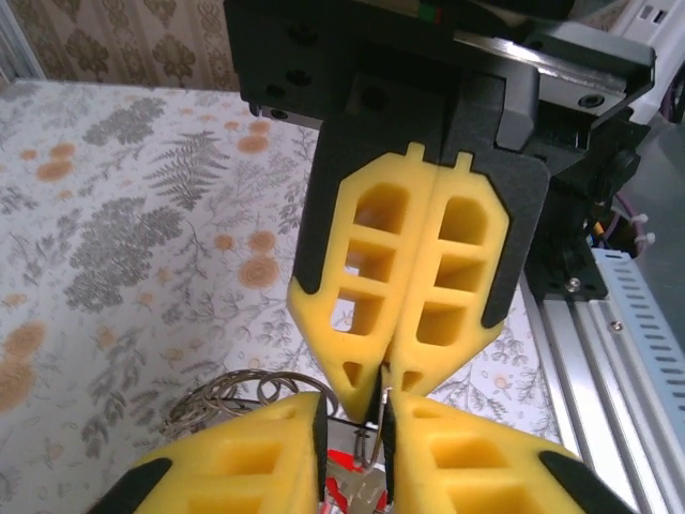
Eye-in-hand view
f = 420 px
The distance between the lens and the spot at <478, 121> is 0.09 meters.
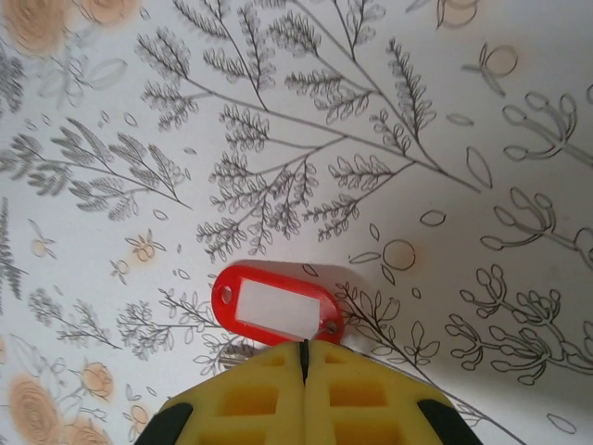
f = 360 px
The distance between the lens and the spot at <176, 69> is 0.12 meters.
